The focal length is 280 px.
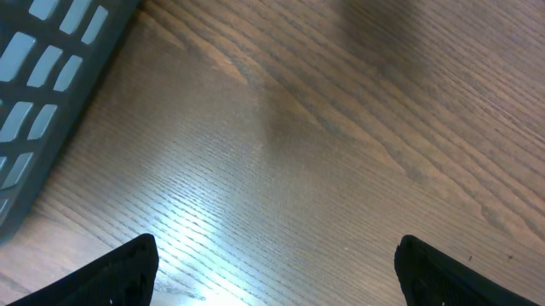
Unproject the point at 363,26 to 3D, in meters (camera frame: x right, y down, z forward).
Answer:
(0.077, -0.111, 0.240)

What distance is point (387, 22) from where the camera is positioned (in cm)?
24.1

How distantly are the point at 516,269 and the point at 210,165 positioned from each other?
300 mm

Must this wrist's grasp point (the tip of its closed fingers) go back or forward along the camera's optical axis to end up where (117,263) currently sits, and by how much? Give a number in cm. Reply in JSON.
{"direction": "back", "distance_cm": 2.2}

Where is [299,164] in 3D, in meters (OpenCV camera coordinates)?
(0.021, 0.010, 0.243)

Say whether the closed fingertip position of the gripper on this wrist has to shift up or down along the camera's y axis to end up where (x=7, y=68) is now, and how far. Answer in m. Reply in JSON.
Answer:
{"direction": "up", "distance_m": 0.077}

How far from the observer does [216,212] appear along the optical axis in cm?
24.2

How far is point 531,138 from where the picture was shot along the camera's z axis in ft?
0.825

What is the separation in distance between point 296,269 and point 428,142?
0.165 meters

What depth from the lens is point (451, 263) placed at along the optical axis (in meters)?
0.071

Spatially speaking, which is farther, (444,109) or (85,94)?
(444,109)

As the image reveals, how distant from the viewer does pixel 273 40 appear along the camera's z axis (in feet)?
0.777

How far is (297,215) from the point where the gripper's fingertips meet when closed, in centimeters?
15.3

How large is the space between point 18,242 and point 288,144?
0.248 metres

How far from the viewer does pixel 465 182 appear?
9.87 inches

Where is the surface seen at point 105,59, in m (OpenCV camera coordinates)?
(-0.139, -0.077, 0.224)

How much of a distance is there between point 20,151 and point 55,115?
32mm

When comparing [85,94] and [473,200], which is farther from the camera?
[473,200]

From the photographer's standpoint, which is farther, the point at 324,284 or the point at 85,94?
the point at 324,284

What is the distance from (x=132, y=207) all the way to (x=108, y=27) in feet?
0.474

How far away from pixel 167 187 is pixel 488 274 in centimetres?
30.5

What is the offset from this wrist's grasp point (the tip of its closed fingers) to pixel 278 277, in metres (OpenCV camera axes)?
(0.004, 0.078, 0.152)

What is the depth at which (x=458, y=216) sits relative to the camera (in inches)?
9.92

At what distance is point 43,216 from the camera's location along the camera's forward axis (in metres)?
0.236

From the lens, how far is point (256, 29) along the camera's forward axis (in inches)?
9.28
